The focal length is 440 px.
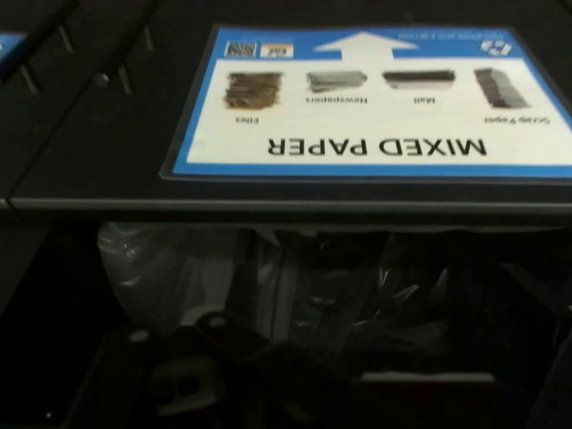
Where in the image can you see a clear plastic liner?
(321, 285)

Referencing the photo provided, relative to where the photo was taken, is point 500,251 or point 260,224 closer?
point 260,224

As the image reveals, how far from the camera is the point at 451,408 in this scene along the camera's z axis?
8.6 cm

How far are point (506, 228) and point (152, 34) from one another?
0.358m

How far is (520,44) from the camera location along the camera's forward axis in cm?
40.1

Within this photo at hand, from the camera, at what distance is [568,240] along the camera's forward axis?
308 millimetres

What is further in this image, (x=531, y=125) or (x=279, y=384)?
(x=531, y=125)

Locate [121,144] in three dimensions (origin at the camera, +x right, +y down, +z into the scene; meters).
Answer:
(-0.114, -0.049, 0.305)

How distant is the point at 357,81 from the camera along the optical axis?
1.173 feet

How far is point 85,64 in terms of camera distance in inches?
15.11

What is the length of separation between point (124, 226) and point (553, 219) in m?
0.285

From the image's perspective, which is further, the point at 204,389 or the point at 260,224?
the point at 260,224

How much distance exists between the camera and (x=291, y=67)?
0.377 meters

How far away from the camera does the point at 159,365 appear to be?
105 mm

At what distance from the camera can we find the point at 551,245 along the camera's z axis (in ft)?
1.024

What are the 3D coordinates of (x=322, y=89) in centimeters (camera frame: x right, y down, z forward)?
(2.9, -10.0, 35.1)

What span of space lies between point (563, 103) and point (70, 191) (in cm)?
35.8

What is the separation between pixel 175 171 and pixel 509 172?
215 millimetres
